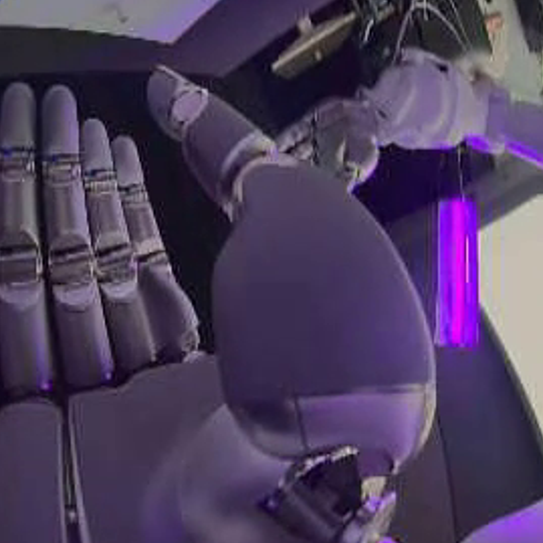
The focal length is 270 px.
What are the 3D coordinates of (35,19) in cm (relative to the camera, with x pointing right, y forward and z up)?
(-18.1, 11.8, 15.5)

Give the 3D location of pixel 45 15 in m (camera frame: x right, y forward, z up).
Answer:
(-0.175, 0.123, 0.160)

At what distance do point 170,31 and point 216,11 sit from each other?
0.082 meters

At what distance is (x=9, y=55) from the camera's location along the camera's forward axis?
13.2 centimetres

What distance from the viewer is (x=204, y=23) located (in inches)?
13.27

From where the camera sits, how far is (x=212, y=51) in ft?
1.548

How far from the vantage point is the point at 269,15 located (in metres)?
0.437

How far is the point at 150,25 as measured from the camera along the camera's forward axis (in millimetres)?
246

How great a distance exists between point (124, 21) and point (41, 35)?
0.302 feet

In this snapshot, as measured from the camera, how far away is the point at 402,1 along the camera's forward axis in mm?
689

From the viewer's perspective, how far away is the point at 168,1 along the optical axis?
0.224m

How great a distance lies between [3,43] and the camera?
0.117 m

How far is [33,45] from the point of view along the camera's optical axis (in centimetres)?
14.8

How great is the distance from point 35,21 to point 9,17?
0.091 feet

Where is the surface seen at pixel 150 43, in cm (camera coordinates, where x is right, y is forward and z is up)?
(-16.5, 30.3, 26.0)
